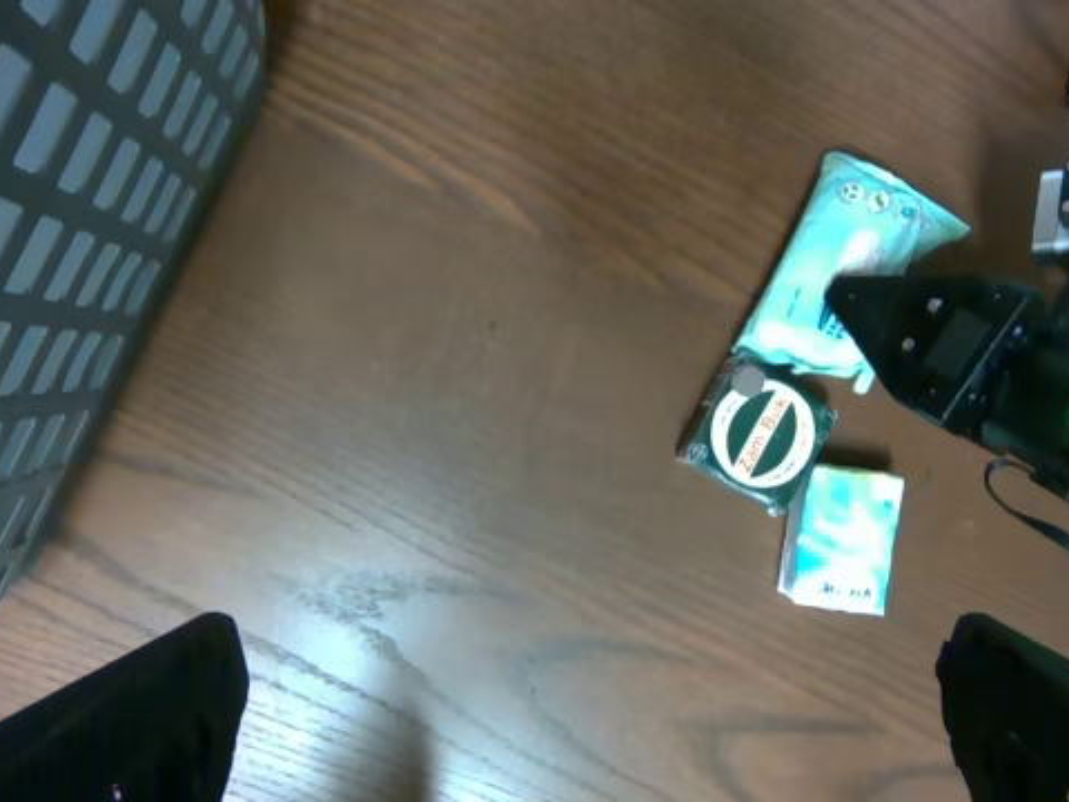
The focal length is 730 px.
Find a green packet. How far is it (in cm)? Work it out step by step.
Position in the image: (836, 564)
Edge pixels: (829, 609), (850, 470)
Size in pixels = √((850 - 829)² + (609 - 470)²) = 141 px
Physical size ≈ 7.3 cm
Distance from the camera = focal length · physical size / size in pixels = 730 · 7.3 / 141 = 37.8 cm
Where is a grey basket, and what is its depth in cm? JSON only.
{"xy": [63, 110], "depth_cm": 21.3}
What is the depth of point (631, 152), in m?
0.397
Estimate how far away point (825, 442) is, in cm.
40.7
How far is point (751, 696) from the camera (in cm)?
40.1
